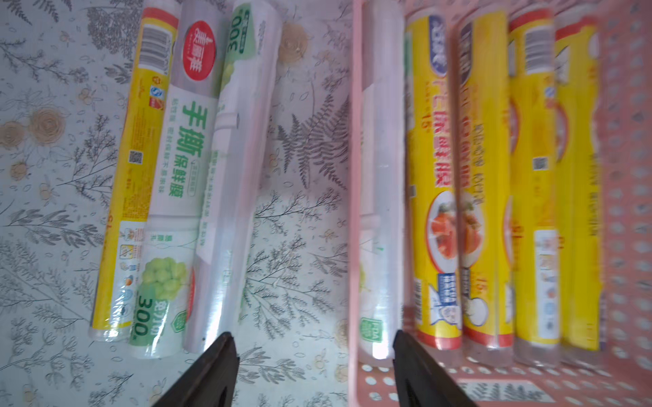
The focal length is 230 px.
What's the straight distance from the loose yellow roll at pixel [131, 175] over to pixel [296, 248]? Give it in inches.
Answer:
6.6
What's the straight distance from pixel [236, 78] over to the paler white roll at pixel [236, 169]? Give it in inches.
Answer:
3.0
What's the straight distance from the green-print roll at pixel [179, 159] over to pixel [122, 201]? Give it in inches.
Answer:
2.6
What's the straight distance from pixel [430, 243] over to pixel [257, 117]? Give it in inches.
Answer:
7.5
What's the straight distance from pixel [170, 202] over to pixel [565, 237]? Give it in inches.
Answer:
14.1
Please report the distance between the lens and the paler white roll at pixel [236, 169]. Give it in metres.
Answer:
0.208
